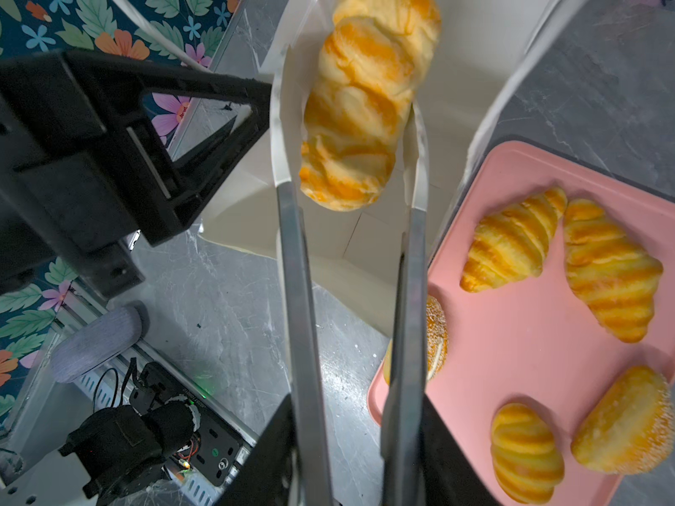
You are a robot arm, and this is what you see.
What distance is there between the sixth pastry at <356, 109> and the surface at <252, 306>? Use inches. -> About 14.5 inches apart.
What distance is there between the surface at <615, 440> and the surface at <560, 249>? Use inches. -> About 7.2 inches apart.
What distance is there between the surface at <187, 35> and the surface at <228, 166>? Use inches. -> About 21.0 inches apart.
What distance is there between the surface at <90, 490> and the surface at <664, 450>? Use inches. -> About 21.2 inches apart.
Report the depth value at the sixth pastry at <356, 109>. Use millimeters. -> The sixth pastry at <356, 109> sits about 131 millimeters away.
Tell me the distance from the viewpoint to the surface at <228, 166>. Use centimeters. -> That's 14.3 centimeters.
